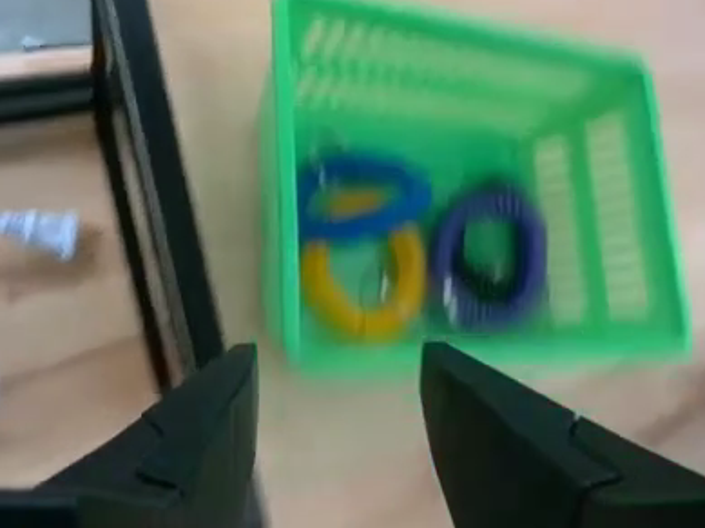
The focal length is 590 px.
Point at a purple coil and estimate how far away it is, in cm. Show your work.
Pixel: (486, 307)
Edges: (488, 185), (488, 329)
Size in pixels = 329 - 185 = 144 px
Actual size ≈ 6.2 cm
Depth = focal length × actual size / size in pixels = 590 × 6.2 / 144 = 25.4 cm
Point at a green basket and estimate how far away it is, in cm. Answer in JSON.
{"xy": [490, 100], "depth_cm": 24.1}
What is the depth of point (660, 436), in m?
0.462
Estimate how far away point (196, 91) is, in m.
0.219
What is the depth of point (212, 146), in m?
0.216
